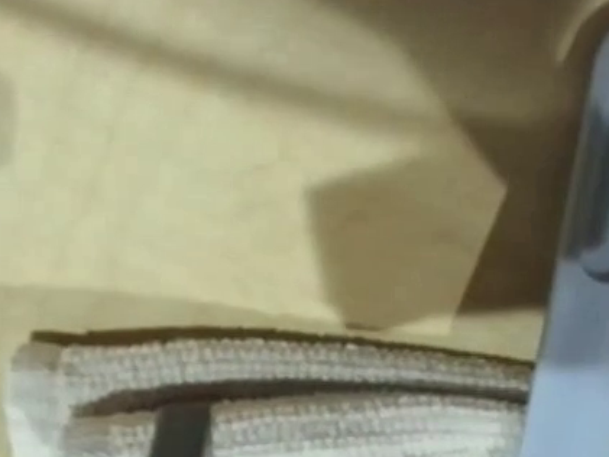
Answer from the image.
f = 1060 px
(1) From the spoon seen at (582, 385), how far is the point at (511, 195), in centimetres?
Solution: 3.8
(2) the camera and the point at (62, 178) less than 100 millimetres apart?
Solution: Nope
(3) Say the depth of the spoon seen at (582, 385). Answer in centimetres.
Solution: 19.9
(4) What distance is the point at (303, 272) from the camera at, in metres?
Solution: 0.210
